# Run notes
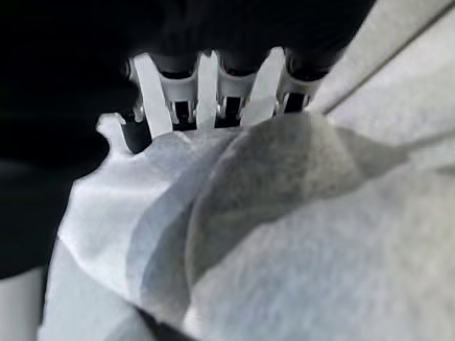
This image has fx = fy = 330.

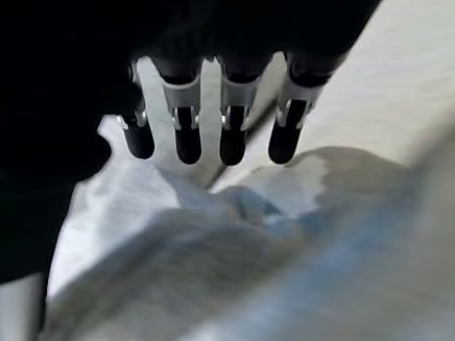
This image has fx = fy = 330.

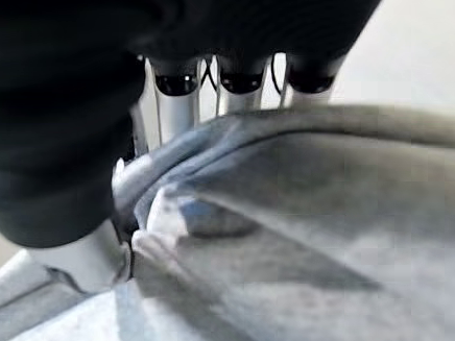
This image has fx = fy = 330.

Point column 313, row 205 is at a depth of 12.0 centimeters.
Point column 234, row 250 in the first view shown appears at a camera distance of 11.4 centimeters.
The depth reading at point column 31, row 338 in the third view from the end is 7.8 centimeters.
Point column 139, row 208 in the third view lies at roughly 13.3 centimeters from the camera.
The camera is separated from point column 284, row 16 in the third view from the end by 8.8 centimeters.
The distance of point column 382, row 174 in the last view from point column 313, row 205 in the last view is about 2.7 centimeters.
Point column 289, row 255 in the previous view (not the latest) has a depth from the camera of 10.1 centimeters.
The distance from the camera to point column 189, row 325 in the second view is 8.9 centimeters.
